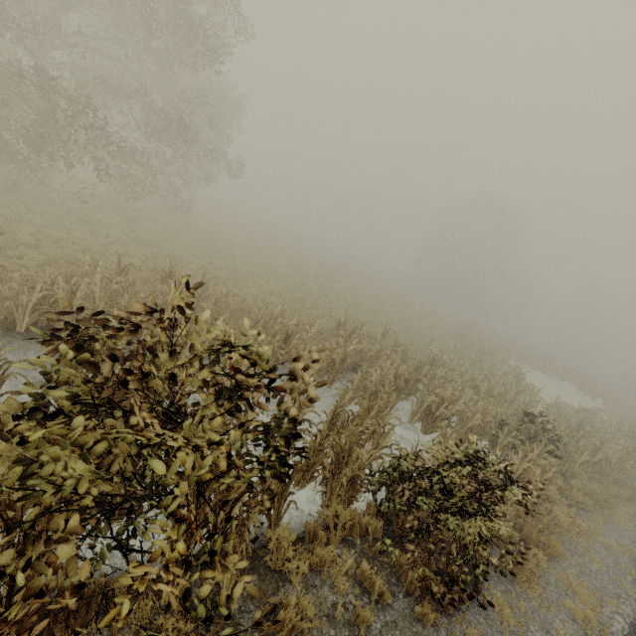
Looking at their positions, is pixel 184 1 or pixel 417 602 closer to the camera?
pixel 417 602

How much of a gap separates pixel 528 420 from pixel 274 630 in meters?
10.9

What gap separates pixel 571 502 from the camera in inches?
400

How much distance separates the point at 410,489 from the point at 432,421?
534 cm

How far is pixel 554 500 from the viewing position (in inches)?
376

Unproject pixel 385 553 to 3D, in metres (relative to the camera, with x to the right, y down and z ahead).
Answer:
(1.22, 4.26, 5.77)

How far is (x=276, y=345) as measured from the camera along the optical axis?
9688mm

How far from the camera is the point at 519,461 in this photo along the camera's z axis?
8.70 metres

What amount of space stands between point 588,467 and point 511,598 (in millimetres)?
8560

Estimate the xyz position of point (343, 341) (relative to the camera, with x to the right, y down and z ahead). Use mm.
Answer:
(925, 853, 11609)

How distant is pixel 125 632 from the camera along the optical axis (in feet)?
11.5

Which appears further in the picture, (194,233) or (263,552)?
(194,233)

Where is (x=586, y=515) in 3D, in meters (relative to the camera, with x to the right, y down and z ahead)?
(8.53, 6.26, 10.09)

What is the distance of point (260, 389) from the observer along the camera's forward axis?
273 cm

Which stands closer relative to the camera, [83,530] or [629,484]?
[83,530]

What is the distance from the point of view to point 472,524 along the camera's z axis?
189 inches

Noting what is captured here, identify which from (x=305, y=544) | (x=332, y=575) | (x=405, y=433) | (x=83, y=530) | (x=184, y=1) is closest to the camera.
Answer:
(x=83, y=530)

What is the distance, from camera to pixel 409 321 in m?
26.7

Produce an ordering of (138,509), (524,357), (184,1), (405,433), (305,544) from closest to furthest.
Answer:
(138,509) < (305,544) < (405,433) < (184,1) < (524,357)

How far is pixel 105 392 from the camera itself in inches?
119
